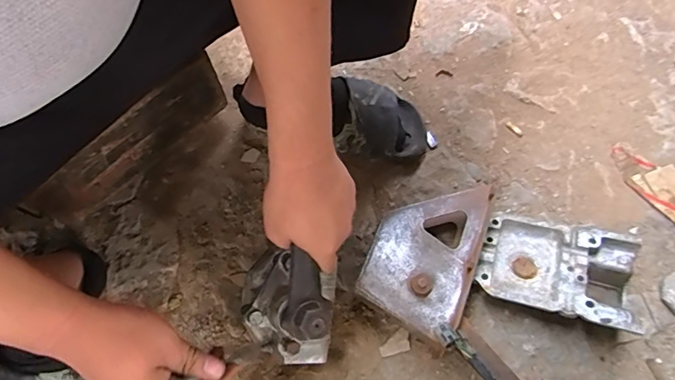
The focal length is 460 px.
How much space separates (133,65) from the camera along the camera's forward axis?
1.406ft

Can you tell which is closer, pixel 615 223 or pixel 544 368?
pixel 544 368

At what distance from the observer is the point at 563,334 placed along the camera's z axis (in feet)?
2.03

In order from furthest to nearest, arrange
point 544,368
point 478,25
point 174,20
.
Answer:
point 478,25, point 544,368, point 174,20

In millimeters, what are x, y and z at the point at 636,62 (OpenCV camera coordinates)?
(519, -222, 796)

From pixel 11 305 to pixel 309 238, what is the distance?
0.23 m

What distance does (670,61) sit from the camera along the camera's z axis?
792mm

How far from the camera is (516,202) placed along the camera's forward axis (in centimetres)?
70.6

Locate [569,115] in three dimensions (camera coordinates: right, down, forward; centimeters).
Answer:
(39.0, -12.5, 77.2)

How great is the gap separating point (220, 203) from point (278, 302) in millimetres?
242

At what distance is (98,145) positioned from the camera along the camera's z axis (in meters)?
0.56

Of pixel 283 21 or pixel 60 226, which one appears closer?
pixel 283 21

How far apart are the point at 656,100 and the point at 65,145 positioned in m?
0.86

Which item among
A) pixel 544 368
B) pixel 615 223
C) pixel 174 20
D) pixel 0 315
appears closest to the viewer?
pixel 0 315

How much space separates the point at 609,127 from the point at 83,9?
770mm

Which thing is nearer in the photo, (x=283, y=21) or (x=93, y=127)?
(x=283, y=21)

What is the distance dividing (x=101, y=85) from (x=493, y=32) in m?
0.65

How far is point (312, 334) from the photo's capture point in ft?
1.47

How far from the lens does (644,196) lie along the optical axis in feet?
2.32

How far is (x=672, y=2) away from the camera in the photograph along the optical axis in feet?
2.75

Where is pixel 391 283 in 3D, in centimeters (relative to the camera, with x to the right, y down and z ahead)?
(6.9, 12.0, 59.1)

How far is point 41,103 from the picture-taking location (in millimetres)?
343

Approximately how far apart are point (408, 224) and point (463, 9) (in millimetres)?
446
